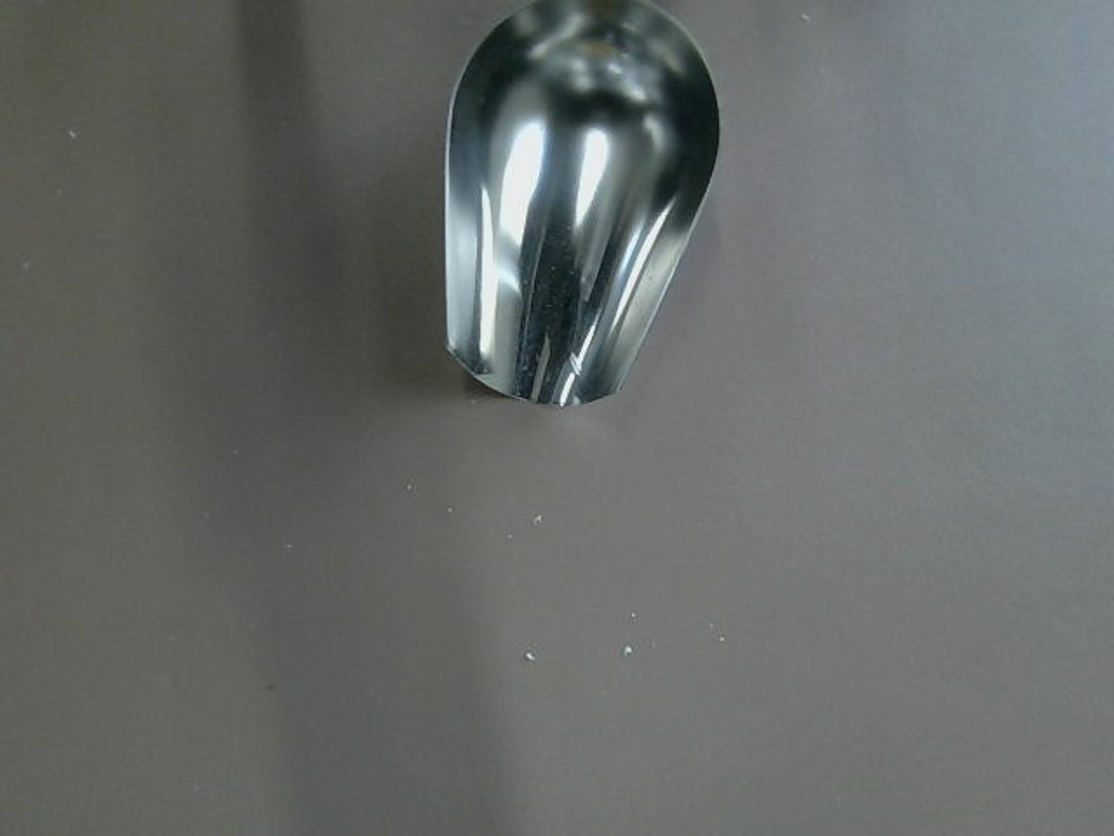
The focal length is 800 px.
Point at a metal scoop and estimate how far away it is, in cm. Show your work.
Position in the image: (585, 114)
Opposite edges: (446, 202), (700, 202)
Span in pixels = 700 - 446 = 254 px
Real span ≈ 9.3 cm
Distance = focal length · real span / span in pixels = 800 · 9.3 / 254 = 29.3 cm
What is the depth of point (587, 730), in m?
0.327
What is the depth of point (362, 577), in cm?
32.8
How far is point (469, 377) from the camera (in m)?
0.327
